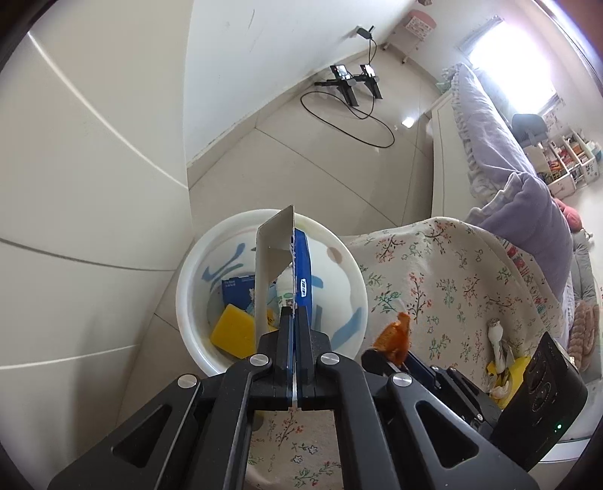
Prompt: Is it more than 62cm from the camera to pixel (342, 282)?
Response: no

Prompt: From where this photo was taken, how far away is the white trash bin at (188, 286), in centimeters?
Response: 20cm

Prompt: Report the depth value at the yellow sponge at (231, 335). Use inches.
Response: 11in

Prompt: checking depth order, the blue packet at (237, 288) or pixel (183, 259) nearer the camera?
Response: the blue packet at (237, 288)

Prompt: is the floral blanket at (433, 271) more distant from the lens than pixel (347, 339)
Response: yes

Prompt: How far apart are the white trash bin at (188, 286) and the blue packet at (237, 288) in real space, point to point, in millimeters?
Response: 159mm

